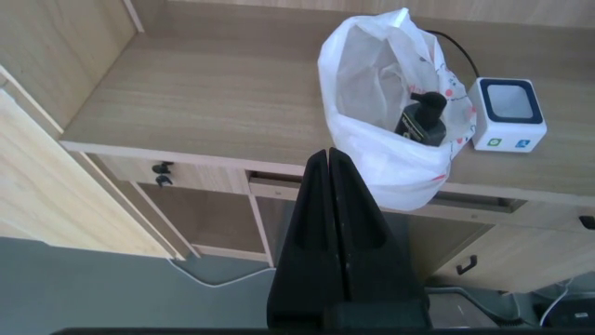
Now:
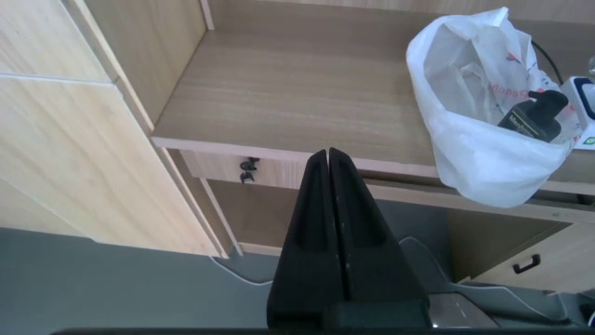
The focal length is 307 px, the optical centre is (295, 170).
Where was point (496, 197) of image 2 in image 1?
[392, 200]
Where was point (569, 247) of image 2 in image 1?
[502, 248]
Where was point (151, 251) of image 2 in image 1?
[109, 253]
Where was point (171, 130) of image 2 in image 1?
[81, 134]
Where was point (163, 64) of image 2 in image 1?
[73, 68]
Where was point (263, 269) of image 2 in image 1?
[219, 271]
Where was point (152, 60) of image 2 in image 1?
[56, 64]
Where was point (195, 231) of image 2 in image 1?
[140, 233]
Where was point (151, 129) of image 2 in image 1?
[60, 133]
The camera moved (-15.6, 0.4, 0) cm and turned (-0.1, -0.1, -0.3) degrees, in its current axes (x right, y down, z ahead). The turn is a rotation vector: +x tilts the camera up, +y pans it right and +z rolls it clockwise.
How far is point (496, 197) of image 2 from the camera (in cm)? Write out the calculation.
Same point in image 1: (392, 200)
Lens distortion: small
With the camera's turn undone = (392, 200) rotated by (0.1, 0.1, 0.3) degrees = (392, 200)
Disparity in x = 392 - 496 = -104 px
Pixels from centre = 392 - 295 = 97 px
Depth = (focal length · move right - pixels from centre · move ahead) / disparity = (307 · (-15.6) - 97 · 0) / (-104) = (-4789.2 - 0) / (-104) = -4789.2 / (-104) = 46.0 cm
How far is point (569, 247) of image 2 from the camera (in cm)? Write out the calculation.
Same point in image 1: (502, 248)
Lens distortion: small
With the camera's turn undone = (502, 248) rotated by (0.1, 0.1, 0.3) degrees = (502, 249)
Disparity in x = 502 - 569 = -67 px
Pixels from centre = 502 - 295 = 207 px
Depth = (focal length · move right - pixels from centre · move ahead) / disparity = (307 · (-15.6) - 207 · 0) / (-67) = (-4789.2 - 0) / (-67) = -4789.2 / (-67) = 71.5 cm
